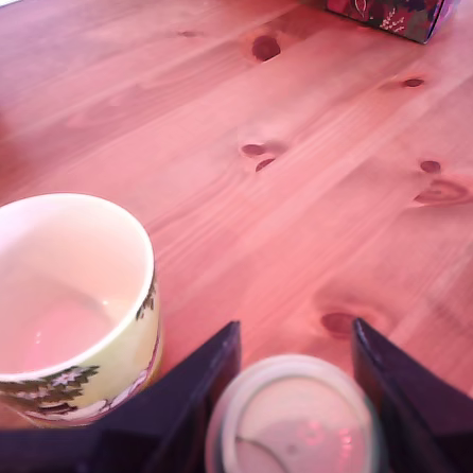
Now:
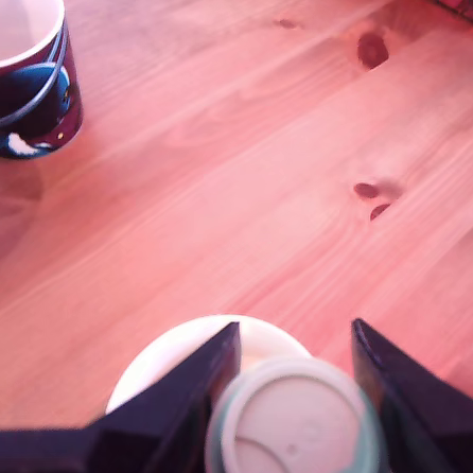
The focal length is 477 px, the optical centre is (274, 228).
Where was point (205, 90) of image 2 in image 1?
[108, 85]
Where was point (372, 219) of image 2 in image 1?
[258, 170]
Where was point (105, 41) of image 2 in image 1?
[22, 56]
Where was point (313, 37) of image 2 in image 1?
[212, 42]
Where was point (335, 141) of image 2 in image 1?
[227, 114]
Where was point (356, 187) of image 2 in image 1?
[244, 147]
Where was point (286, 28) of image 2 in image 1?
[188, 37]
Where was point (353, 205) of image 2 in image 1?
[240, 161]
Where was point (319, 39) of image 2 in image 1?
[218, 43]
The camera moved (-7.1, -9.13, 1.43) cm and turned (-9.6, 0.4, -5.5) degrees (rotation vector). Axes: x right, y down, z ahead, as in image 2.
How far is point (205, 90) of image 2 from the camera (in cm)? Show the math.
Match in image 1: (108, 85)
Lens distortion: small
Without the rotation = (108, 85) rotated by (9.6, -0.4, 5.5) degrees = (112, -25)
Disparity in y = -25 − 90 = -115 px
Pixels from centre = -25 − 228 = -253 px
Depth = (focal length × move down − pixels from centre × move ahead) / disparity = (477 × (-9.13) − (-253) × 1.43) / (-115) = (-4355.01 − (-361.79)) / (-115) = -3993.22 / (-115) = 34.7 cm
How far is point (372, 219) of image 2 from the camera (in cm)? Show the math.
Match in image 1: (258, 170)
Lens distortion: small
Without the rotation = (258, 170) rotated by (9.6, -0.4, 5.5) degrees = (264, 85)
Disparity in y = 85 − 219 = -134 px
Pixels from centre = 85 − 228 = -143 px
Depth = (focal length × move down − pixels from centre × move ahead) / disparity = (477 × (-9.13) − (-143) × 1.43) / (-134) = (-4355.01 − (-204.49)) / (-134) = -4150.52 / (-134) = 31.0 cm
